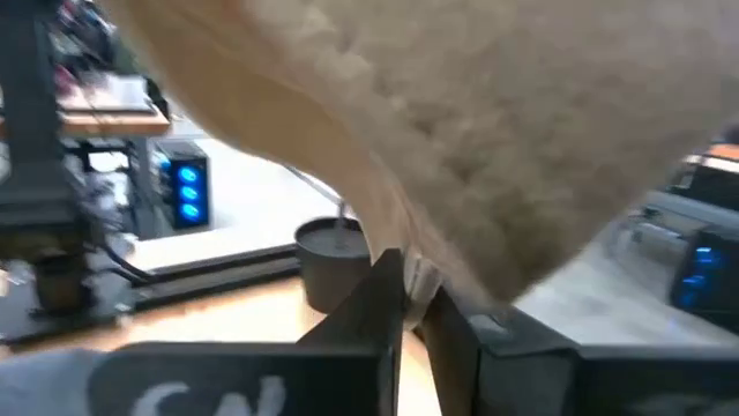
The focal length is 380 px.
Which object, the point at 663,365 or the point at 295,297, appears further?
the point at 295,297

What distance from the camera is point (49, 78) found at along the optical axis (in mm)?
383

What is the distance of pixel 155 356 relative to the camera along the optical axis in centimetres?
3.4

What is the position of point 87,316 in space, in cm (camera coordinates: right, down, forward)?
(-32.7, 12.8, 42.9)

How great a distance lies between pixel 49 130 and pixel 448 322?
0.480 meters

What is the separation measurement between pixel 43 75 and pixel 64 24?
6.3 cm

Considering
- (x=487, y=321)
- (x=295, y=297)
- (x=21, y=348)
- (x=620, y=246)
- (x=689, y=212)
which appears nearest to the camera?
(x=487, y=321)

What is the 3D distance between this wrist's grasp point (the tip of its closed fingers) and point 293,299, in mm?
450

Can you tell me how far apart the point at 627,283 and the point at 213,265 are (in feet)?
8.375

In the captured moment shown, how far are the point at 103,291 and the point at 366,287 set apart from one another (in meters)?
0.522

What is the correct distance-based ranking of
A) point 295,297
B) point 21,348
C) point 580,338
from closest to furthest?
point 21,348 → point 295,297 → point 580,338

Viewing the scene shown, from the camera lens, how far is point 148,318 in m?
0.459

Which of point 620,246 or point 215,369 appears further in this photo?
point 620,246

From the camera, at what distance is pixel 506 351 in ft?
0.177

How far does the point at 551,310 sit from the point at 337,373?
2.221 m

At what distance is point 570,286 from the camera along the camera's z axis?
220.8 cm

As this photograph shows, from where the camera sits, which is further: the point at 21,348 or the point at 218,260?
the point at 218,260

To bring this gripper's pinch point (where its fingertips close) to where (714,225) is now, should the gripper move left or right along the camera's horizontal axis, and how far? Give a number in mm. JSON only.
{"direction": "right", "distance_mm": 1853}

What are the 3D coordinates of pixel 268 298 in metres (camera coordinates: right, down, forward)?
(-0.142, 0.131, 0.525)

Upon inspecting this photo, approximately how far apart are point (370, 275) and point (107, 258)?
50.7cm

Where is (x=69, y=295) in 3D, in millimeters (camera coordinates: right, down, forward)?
(-346, 104, 428)

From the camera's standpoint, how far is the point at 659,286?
229.0 centimetres

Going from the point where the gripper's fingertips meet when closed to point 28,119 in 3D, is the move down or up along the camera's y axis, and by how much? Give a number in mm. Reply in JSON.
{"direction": "up", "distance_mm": 106}

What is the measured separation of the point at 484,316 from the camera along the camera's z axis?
0.066 metres

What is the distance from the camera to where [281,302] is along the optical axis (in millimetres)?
520

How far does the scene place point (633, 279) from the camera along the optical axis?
2361 millimetres

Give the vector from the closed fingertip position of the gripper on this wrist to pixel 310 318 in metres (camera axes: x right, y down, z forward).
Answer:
(-0.089, 0.131, 0.387)
